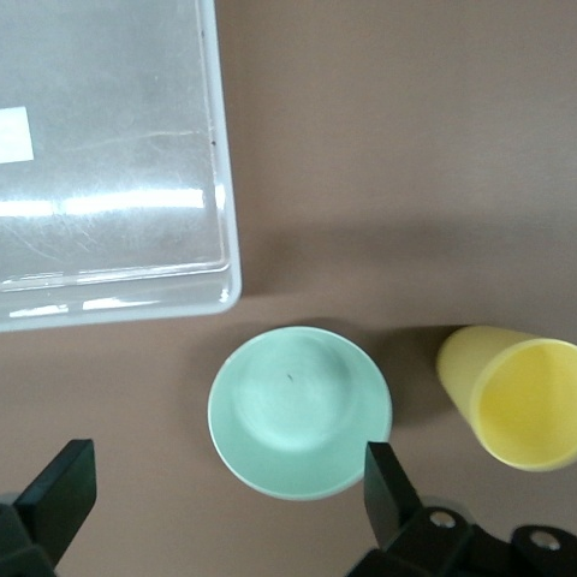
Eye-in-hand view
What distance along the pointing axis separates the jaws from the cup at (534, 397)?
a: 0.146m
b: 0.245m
a: 0.146m
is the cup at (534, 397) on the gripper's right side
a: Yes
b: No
a: Yes
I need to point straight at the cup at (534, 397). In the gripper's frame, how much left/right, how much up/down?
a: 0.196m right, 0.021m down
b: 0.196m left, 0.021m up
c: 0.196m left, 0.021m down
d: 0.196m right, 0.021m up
a: 0.196m right, 0.021m down
